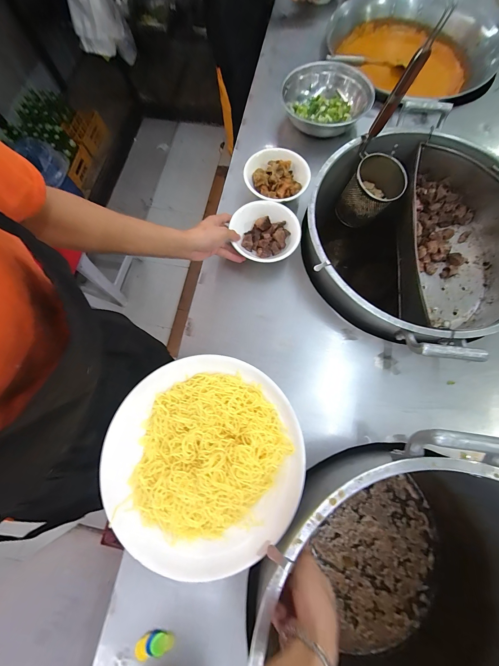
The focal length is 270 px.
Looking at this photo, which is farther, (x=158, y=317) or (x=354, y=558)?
(x=158, y=317)

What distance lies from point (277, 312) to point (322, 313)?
0.295ft

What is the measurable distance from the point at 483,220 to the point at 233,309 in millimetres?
633

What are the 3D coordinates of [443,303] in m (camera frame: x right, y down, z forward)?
(0.437, -0.069, 0.600)

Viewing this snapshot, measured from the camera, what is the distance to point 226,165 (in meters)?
1.853

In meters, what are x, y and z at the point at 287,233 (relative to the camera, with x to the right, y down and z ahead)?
(0.079, -0.210, 0.550)

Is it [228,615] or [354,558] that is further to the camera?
[354,558]

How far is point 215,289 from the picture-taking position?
0.555 m

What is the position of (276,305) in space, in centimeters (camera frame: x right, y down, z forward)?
(5.5, -5.7, 54.2)

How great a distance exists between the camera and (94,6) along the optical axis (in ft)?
4.284

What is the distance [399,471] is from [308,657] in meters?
0.202

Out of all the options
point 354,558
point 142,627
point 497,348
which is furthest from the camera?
point 354,558

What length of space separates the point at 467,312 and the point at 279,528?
0.582 m

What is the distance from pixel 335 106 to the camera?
0.665m

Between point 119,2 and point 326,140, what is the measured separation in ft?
5.876

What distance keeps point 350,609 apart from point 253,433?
0.569m

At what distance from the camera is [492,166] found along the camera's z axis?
535 millimetres

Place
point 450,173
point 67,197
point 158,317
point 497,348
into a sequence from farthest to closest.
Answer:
point 158,317, point 450,173, point 497,348, point 67,197

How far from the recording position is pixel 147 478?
414 millimetres

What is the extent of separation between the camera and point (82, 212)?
380 mm

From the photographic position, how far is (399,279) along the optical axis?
1.980 feet

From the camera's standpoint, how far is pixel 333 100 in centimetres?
67.1

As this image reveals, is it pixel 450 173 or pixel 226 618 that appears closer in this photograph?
pixel 226 618
